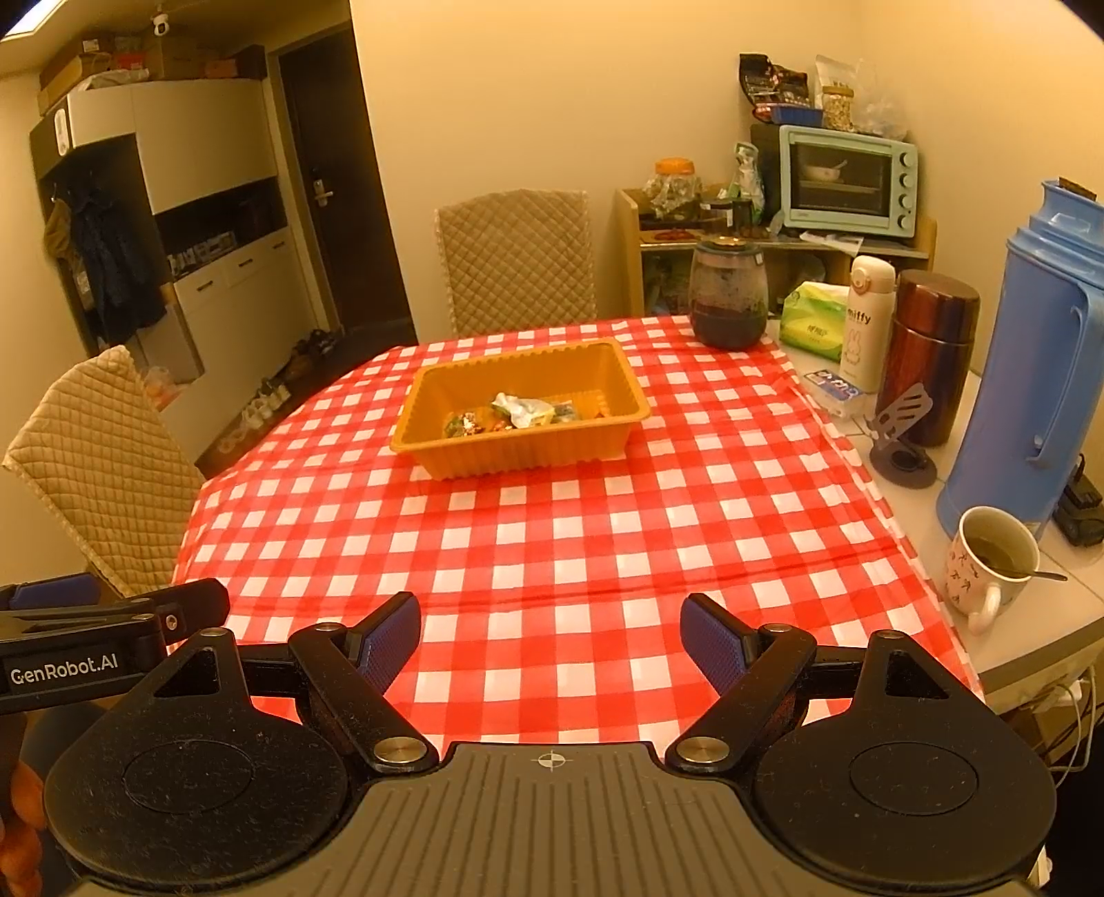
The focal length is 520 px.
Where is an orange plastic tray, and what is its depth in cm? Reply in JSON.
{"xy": [592, 375], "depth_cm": 69.0}
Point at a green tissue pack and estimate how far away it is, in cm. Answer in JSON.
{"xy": [814, 312], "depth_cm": 71.2}
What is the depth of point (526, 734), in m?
0.330
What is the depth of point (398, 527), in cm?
52.5
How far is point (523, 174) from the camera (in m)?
1.413
